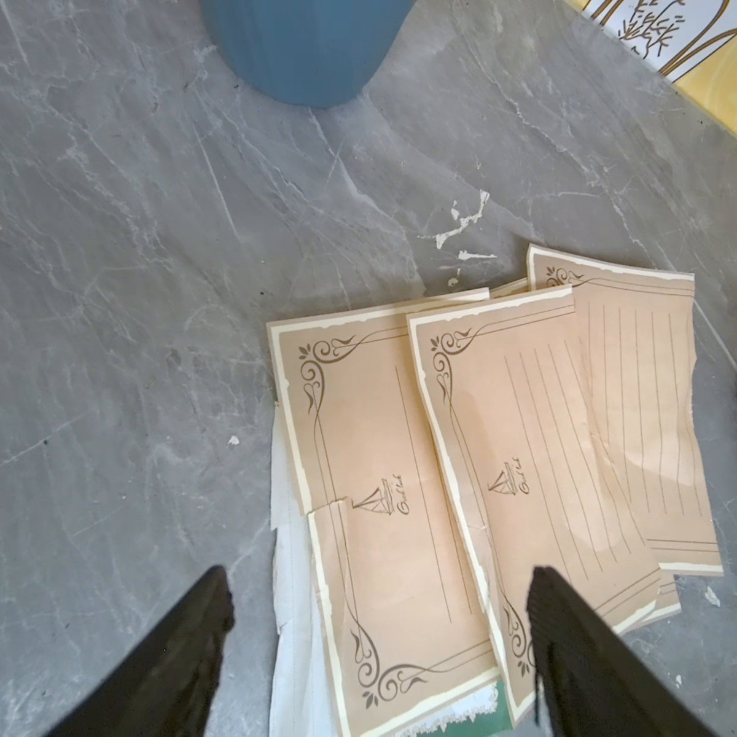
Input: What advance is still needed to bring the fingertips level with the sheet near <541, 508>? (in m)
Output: Roughly 0.105 m ahead of the tips.
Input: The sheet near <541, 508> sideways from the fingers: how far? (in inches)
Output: Looks like 3.6 in right.
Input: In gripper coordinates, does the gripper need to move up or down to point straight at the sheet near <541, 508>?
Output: Shift down.
